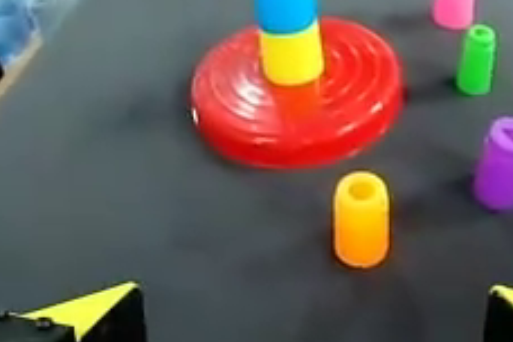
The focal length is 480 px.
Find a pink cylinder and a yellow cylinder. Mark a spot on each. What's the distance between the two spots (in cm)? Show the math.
Pink cylinder: at (453, 7), depth ≈ 44.3 cm
Yellow cylinder: at (293, 59), depth ≈ 35.2 cm
Gap across the image ≈ 16.6 cm
Depth gap = 44.3 − 35.2 = 9.1 cm
Distance = √(gap across the image² + depth gap²) = √(16.6² + 9.1²) = 18.9 cm
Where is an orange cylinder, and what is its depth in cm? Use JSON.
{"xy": [363, 199], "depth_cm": 25.5}
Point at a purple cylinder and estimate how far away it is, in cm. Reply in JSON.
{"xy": [507, 156], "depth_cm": 26.4}
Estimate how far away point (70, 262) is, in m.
0.279
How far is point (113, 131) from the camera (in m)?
0.376
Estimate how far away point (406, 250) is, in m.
0.274
